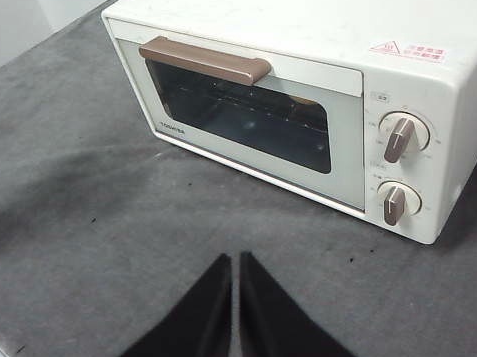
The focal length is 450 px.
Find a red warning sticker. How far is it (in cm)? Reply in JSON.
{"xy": [417, 51], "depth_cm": 31.7}
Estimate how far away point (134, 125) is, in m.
0.67
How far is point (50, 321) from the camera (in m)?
0.46
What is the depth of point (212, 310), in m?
0.09
